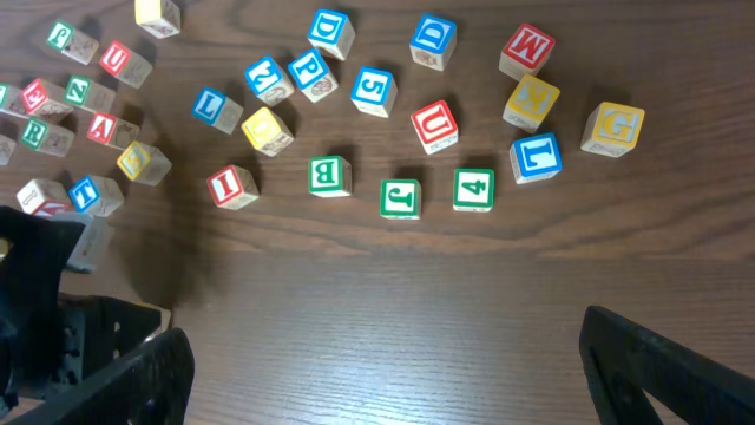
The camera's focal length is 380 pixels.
The axial distance from the jaws to the fish-picture cube at (433, 40) is 27 cm.
The fish-picture cube at (433, 40) is positioned to the gripper's right.
The forward offset of the yellow cube at (531, 102) from the gripper's fingertips along the approach axis is 23 cm.
I need to move sideways to line up with the yellow cube at (531, 102), and the move is 12 cm to the right.
To be aimed dead at the fish-picture cube at (433, 40), I should move in my camera view up.
